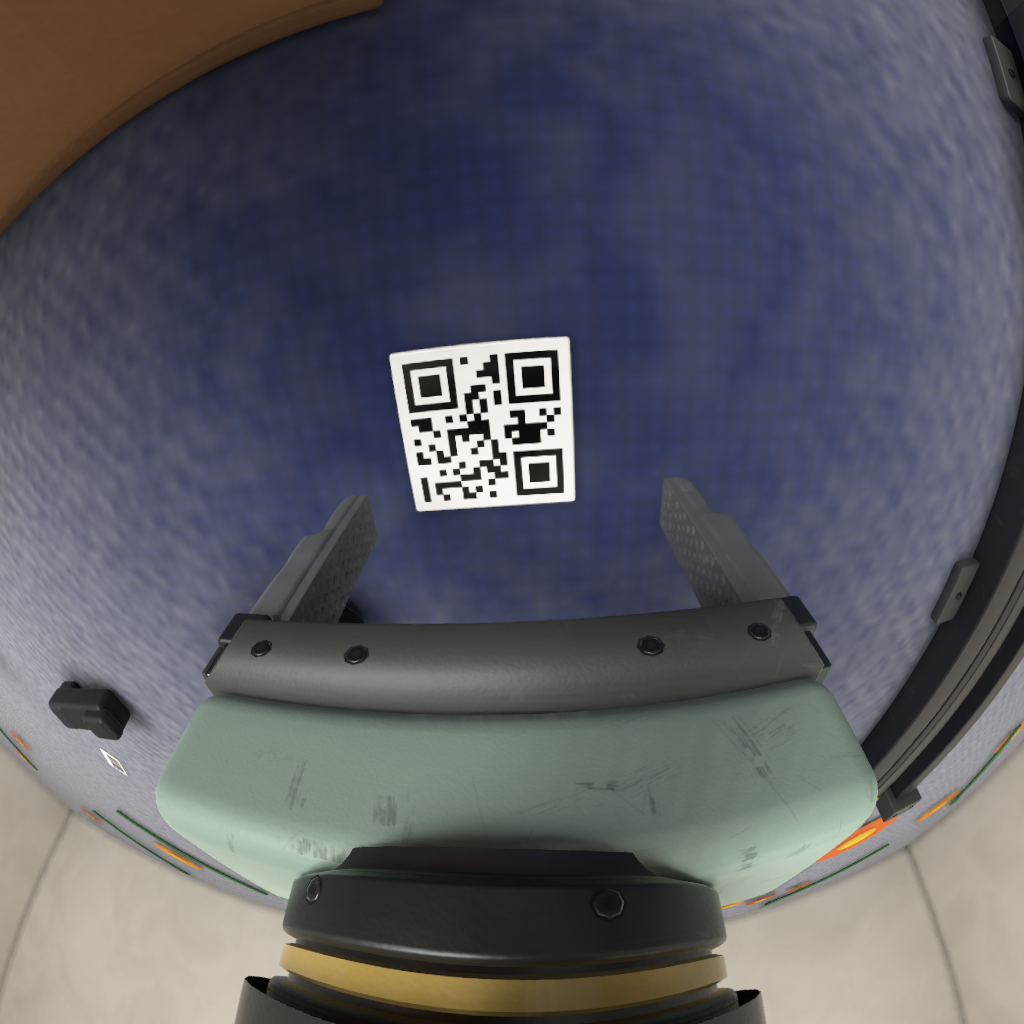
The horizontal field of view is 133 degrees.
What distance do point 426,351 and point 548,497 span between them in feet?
0.277

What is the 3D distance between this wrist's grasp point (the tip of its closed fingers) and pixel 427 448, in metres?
0.054

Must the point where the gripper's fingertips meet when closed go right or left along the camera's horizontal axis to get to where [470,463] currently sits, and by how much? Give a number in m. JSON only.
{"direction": "left", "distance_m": 0.020}

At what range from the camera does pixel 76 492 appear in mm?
206

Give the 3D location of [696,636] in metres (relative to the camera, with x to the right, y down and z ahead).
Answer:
(0.032, 0.021, 0.069)

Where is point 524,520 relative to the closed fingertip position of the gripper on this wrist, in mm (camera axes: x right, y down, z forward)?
(5, 5, 46)

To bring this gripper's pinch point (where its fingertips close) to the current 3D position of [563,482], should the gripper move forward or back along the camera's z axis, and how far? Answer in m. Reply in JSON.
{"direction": "forward", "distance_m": 0.033}

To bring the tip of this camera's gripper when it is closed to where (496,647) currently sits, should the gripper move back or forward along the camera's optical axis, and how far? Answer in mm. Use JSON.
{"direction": "back", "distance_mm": 92}

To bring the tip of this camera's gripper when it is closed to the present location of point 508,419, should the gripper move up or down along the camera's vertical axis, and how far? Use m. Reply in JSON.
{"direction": "up", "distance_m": 0.038}

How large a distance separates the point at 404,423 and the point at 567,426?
0.231 feet

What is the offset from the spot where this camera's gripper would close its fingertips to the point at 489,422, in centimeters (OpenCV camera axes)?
(-1.1, -3.7, 2.0)

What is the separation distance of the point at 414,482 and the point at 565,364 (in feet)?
0.280

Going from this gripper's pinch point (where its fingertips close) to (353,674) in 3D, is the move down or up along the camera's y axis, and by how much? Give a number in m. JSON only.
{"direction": "down", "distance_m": 0.028}

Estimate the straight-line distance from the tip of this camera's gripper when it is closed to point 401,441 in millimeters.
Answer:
66

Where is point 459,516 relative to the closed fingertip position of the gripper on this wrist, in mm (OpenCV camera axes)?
(-26, 3, 46)

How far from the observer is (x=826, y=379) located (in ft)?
0.559

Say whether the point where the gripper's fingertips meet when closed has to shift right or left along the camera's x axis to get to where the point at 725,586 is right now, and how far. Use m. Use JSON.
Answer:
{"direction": "right", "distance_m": 0.054}

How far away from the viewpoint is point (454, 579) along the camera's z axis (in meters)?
0.228

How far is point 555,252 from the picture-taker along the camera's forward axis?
0.153 meters

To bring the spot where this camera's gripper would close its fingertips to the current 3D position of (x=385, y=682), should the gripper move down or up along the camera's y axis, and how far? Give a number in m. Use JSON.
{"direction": "down", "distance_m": 0.029}
